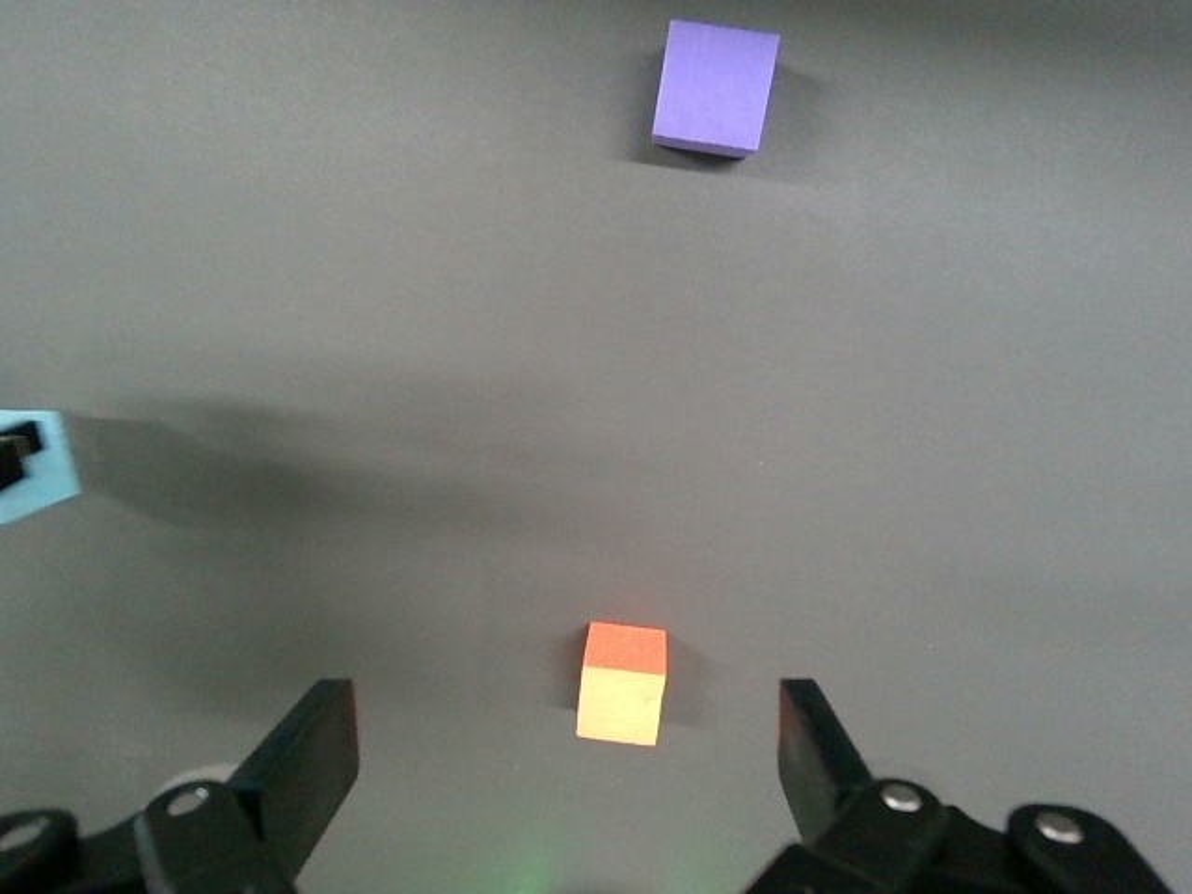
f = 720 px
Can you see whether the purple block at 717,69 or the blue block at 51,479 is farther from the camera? blue block
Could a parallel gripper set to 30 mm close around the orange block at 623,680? Nope
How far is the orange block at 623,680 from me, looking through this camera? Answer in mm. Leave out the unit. 522
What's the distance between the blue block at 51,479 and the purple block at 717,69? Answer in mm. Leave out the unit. 506
